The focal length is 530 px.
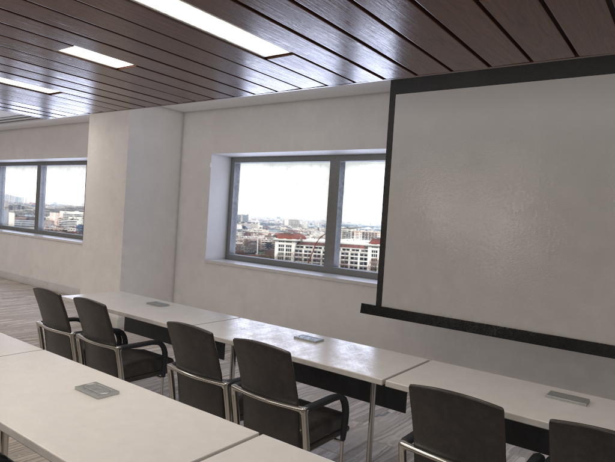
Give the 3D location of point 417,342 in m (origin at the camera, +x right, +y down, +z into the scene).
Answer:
(1.10, 1.11, 5.33)

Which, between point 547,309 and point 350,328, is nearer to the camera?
point 547,309

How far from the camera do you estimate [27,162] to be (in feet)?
35.5

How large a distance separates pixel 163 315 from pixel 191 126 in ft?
13.4

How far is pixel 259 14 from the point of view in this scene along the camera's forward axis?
241 centimetres

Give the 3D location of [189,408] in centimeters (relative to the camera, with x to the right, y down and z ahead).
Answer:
(-47, 70, 210)

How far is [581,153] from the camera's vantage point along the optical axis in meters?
3.91

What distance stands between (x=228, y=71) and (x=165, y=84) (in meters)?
0.72

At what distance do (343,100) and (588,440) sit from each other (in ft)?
15.4

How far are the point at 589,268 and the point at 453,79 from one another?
187cm

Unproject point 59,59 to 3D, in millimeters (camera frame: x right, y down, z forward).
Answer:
(-1582, -1090, 3394)

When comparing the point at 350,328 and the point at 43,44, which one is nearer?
the point at 43,44

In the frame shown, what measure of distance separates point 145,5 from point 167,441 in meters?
1.86

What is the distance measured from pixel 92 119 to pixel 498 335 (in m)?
5.87

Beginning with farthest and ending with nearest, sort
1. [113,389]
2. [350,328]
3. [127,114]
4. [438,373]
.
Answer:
[127,114] → [350,328] → [438,373] → [113,389]

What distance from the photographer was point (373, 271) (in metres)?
6.12

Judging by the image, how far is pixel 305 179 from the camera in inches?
264

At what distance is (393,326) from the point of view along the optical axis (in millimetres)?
5489

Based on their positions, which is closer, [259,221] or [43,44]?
[43,44]

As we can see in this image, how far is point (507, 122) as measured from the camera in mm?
4224

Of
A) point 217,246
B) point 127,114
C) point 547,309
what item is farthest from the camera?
point 217,246

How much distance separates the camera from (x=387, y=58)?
9.65 feet

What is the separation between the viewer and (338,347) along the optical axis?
3.27 m
